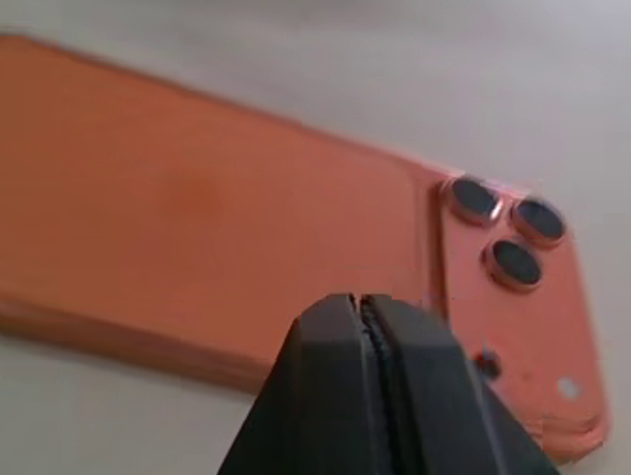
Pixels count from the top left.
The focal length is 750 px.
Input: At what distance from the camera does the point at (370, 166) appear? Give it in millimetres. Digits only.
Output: 202
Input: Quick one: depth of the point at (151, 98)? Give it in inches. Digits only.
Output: 7.4
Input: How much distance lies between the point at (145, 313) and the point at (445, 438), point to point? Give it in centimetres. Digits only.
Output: 9.6
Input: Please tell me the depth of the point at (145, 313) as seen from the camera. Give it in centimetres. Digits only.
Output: 14.9
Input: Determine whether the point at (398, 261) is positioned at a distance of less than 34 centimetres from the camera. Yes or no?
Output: yes
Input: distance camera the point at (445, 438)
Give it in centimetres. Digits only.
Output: 6.4
